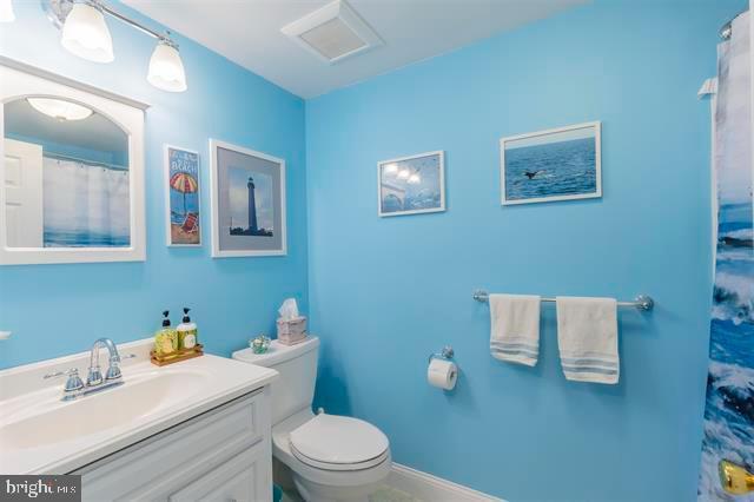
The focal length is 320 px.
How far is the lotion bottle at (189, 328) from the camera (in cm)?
136.0
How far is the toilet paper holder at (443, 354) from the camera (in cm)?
166.7
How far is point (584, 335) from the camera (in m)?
1.311
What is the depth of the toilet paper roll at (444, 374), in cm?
158.8
